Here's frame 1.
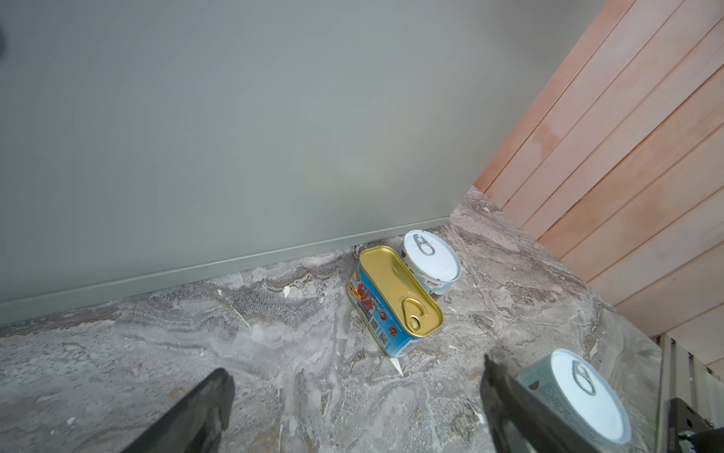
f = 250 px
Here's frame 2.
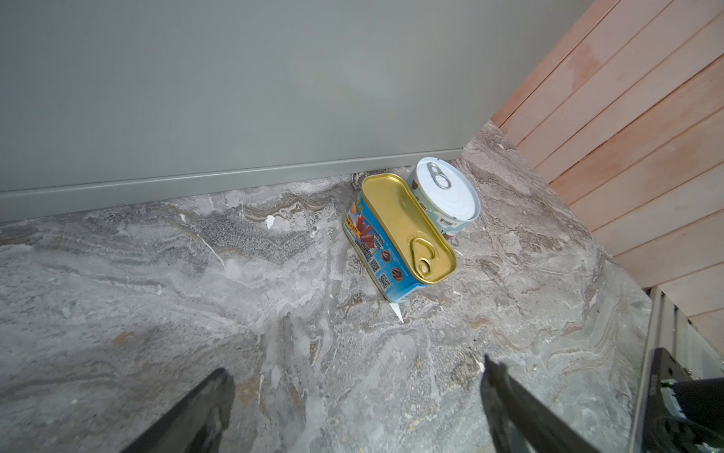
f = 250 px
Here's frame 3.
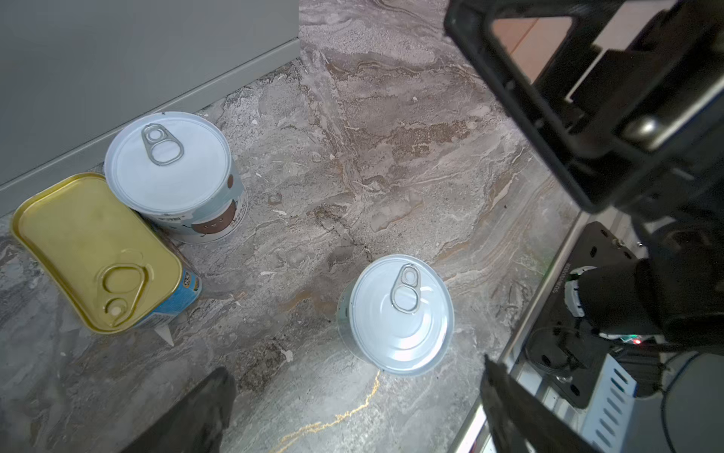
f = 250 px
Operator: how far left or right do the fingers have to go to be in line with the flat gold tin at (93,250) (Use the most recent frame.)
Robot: left 0.162 metres
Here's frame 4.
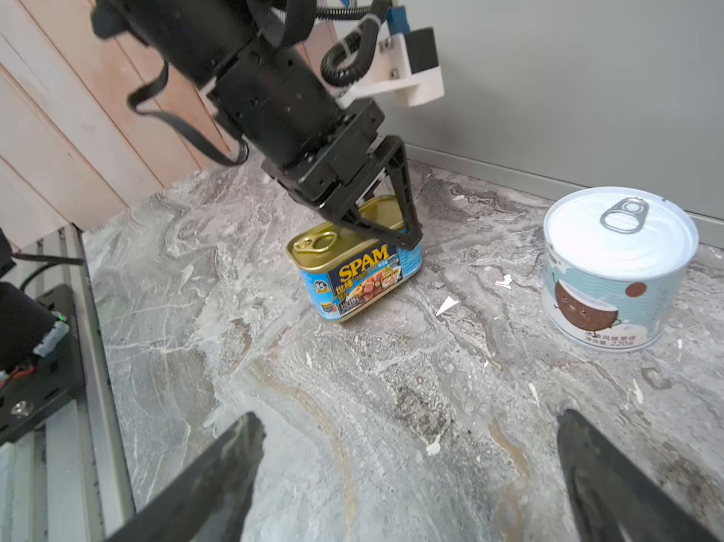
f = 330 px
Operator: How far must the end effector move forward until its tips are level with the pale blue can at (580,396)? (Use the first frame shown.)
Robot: 0.082 metres
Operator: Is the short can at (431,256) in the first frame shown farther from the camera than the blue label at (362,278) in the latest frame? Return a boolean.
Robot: true
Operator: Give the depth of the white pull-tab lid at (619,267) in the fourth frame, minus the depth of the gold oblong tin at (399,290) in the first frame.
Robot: -0.088 metres
